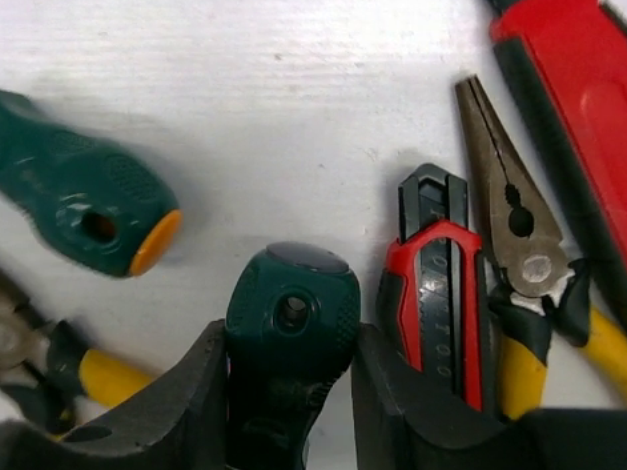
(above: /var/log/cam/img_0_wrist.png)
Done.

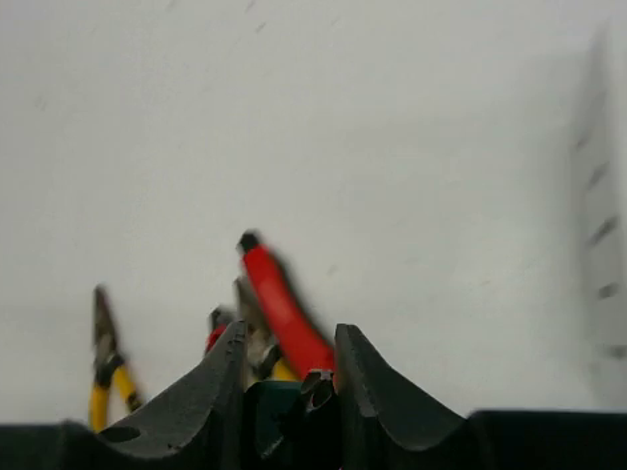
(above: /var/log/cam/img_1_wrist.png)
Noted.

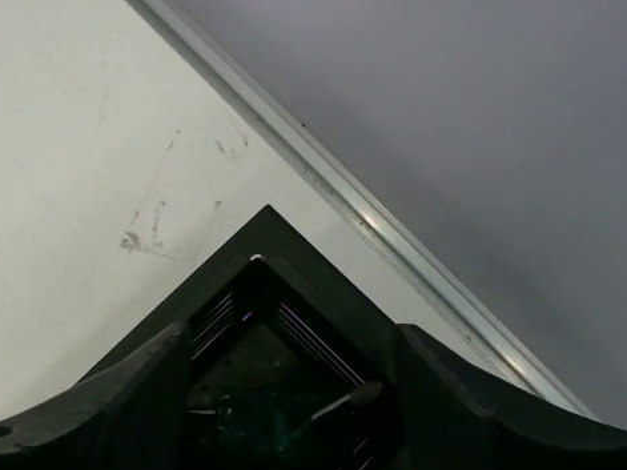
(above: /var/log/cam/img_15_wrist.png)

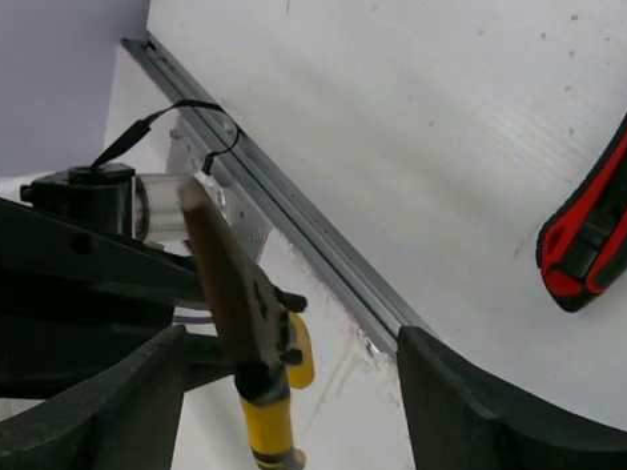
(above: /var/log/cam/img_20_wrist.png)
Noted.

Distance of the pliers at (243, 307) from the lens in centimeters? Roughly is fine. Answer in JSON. {"value_cm": 13}
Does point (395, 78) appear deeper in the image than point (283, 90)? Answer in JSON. {"value": false}
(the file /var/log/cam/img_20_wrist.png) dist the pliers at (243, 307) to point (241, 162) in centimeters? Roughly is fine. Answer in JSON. {"value_cm": 37}
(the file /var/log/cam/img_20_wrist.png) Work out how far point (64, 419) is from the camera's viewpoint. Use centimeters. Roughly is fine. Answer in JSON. {"value_cm": 8}
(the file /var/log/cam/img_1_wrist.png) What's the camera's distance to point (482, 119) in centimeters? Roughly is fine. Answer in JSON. {"value_cm": 39}
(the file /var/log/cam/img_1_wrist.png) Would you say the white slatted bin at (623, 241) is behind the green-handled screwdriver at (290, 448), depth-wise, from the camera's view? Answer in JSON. {"value": true}
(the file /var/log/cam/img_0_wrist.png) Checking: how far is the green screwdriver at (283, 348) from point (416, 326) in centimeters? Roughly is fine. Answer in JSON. {"value_cm": 5}
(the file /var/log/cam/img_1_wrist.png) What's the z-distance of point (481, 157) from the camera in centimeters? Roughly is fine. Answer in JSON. {"value_cm": 39}
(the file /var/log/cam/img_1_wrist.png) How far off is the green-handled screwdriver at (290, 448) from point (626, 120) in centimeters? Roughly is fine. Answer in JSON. {"value_cm": 21}
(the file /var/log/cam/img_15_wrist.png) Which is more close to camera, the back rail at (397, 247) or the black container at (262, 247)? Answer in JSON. {"value": "black container"}
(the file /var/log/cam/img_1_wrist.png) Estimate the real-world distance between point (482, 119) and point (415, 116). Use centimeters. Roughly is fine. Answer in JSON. {"value_cm": 5}
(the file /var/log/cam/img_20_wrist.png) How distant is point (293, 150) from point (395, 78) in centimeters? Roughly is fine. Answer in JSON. {"value_cm": 12}
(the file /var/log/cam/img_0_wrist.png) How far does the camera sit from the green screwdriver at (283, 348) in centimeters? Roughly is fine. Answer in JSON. {"value_cm": 13}
